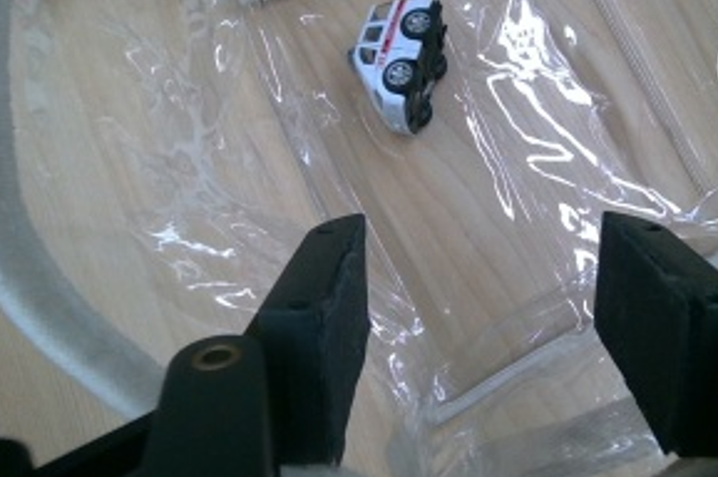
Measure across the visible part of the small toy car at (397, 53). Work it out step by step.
Physical size: about 6.1 cm
Edge pixels: (397, 1), (397, 130)
Size in the image = 130 - 1 = 129 px
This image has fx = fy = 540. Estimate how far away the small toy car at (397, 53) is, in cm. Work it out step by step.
Depth = focal length * physical size / size in the image = 540 * 6.1 / 129 = 25.5 cm
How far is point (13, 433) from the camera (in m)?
0.244
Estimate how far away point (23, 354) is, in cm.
24.9
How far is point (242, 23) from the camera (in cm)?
29.1
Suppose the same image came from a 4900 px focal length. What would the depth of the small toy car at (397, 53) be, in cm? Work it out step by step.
Depth = focal length * physical size / size in the image = 4900 * 6.1 / 129 = 231.7 cm
